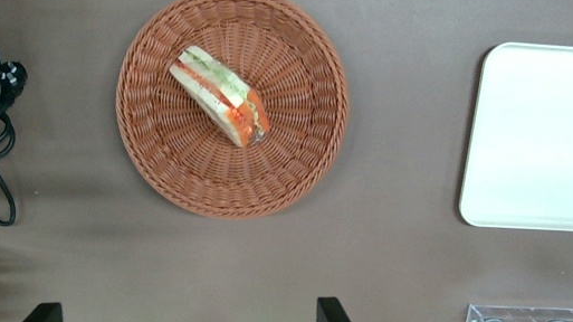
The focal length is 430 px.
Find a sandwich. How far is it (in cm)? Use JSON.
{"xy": [220, 96], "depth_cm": 48.5}
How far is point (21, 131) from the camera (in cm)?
60.1
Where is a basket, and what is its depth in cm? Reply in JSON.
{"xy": [305, 153], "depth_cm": 59.0}
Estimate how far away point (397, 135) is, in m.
0.62
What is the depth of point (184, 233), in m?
0.64
